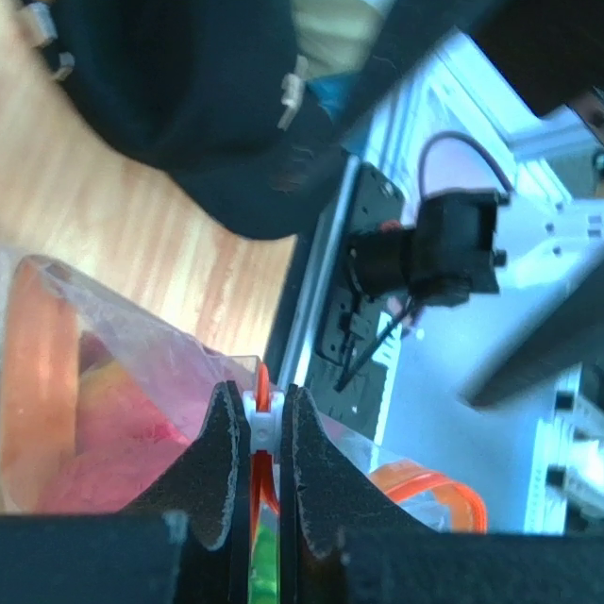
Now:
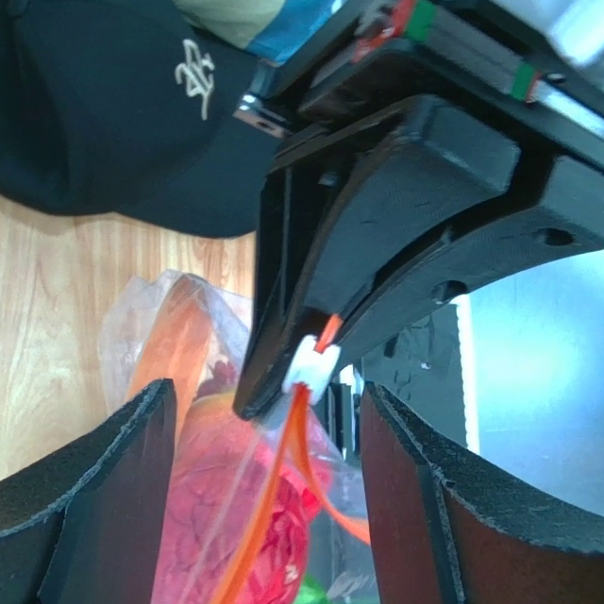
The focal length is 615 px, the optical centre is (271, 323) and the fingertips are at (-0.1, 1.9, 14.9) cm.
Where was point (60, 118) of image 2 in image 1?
[191, 72]
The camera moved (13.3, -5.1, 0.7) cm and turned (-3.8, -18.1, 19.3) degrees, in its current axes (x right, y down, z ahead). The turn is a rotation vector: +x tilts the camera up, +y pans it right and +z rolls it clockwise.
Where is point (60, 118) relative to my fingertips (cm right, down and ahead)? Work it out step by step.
Match in image 1: (191, 72)
Lens distortion: small
Corrected for the turn = (191, 72) rotated by (3.8, 18.1, -19.3) degrees = (296, 36)
Parallax in x = 296 − 60 = 236 px
Pixels from centre = 296 − 271 = 25 px
Depth = (focal length × move right − pixels from centre × move ahead) ÷ parallax = (615 × 13.3 − 25 × 0.7) ÷ 236 = (8179.5 − 17.5) ÷ 236 = 8162 ÷ 236 = 34.6 cm
Right of the camera ≈ -12.0 cm
Down from the camera ≈ -11.7 cm
From the fingertips = (right, down, depth) − fingertips = (-12.0, -11.7, 34.6) − (-0.1, 1.9, 14.9) = (-11.9, -13.6, 19.7) cm
Would the fingertips close on that exact spot? no
